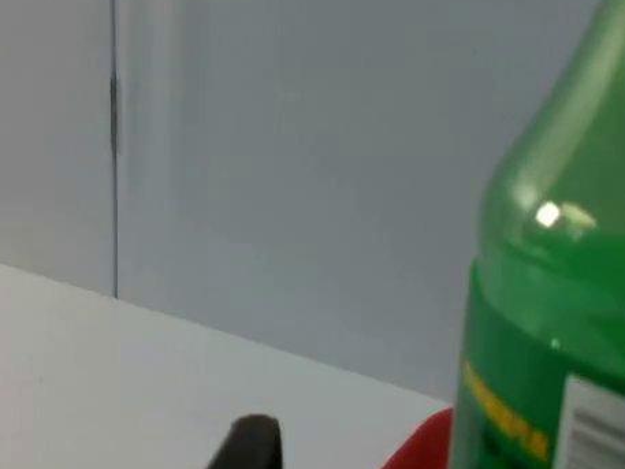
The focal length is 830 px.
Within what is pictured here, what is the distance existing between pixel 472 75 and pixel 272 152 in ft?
0.386

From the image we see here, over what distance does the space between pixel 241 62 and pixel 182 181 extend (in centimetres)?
8.0

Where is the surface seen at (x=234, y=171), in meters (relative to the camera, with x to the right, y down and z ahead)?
(-0.043, -0.035, 0.457)

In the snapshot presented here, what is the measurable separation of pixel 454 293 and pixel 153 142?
20.0 centimetres

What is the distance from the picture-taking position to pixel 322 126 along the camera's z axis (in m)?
0.420

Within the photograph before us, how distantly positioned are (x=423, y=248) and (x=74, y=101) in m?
0.244

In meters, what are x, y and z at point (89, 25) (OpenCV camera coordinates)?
(-0.130, -0.122, 0.493)

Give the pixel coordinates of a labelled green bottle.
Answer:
(618, 302)

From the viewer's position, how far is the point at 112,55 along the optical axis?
48.8 centimetres

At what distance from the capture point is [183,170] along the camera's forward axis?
1.564ft

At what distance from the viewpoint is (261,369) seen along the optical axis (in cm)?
44.9

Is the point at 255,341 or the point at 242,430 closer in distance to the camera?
the point at 242,430

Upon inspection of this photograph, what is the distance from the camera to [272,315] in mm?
461

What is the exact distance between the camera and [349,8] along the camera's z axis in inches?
15.75

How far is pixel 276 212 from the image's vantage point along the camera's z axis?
1.463 feet

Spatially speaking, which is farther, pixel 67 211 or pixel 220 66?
pixel 67 211

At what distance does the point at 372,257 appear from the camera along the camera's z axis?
1.370ft

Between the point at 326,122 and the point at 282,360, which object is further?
the point at 282,360
